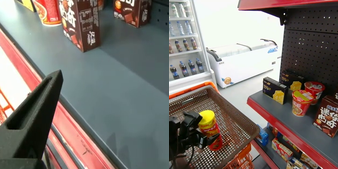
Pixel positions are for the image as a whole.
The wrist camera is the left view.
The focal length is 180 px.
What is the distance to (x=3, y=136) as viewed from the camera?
7.9 cm

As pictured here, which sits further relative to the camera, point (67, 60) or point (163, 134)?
point (67, 60)

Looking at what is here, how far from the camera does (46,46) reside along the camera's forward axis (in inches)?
16.59

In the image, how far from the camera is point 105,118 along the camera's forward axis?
0.270 meters

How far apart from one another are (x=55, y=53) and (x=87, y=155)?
229mm

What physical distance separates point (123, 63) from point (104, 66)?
0.130 ft

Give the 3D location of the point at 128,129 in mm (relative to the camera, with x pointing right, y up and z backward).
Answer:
(65, -66, -251)

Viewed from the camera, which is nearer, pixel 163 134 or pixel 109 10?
pixel 163 134

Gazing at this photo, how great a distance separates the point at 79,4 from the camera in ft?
1.107

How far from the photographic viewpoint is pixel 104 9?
0.527m

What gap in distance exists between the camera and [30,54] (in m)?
0.408

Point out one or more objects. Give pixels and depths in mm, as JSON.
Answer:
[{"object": "grey shelf", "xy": [153, 93], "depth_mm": 290}]

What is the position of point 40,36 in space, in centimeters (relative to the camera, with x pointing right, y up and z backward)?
(-10.4, 11.8, -45.9)

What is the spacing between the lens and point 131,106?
0.912ft

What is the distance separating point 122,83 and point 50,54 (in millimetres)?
175

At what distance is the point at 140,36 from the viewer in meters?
0.412

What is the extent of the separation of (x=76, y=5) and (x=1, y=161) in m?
0.321

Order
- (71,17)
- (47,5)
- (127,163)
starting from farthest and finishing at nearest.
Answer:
(47,5) > (71,17) > (127,163)
